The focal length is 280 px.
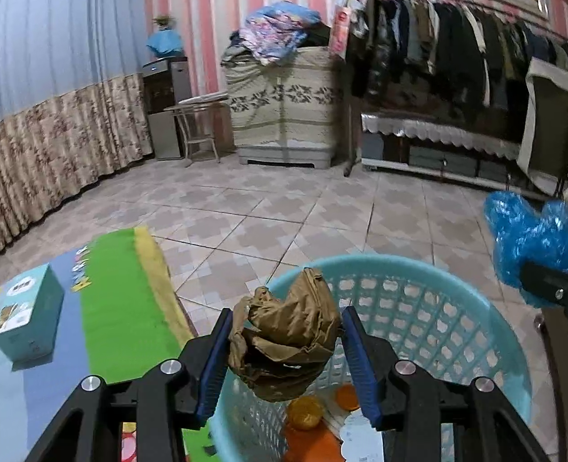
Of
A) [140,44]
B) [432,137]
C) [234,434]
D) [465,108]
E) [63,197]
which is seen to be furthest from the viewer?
[140,44]

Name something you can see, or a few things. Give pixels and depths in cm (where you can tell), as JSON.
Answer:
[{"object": "light blue box", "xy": [29, 311]}, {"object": "crumpled brown paper bag", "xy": [287, 343], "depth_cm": 9.1}, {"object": "striped play mat", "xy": [121, 302], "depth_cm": 25.6}, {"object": "light blue basket", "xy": [467, 302], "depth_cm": 21.4}, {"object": "orange packet", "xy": [319, 460], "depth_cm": 24.2}, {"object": "small orange cup", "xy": [305, 413], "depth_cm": 30.1}]

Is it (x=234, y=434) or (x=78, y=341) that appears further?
(x=78, y=341)

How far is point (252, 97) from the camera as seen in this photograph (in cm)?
181.3

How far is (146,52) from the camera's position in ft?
7.366

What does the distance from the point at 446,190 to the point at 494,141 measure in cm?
52.4

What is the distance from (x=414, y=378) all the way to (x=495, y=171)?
6.832 ft

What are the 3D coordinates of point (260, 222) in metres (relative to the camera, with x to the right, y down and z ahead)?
(-0.115, -0.043, 1.358)

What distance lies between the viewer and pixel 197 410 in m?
0.059

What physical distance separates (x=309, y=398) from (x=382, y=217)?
115.2cm

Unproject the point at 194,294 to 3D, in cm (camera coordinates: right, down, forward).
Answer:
(-32.5, 22.7, 95.2)

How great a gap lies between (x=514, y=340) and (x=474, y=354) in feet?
0.177

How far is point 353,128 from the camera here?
1927 mm

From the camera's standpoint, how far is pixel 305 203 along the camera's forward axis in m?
1.499

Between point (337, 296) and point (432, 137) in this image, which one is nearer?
point (337, 296)

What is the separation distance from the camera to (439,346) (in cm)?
24.6

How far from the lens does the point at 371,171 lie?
1.871m

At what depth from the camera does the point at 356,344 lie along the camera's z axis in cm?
8.7
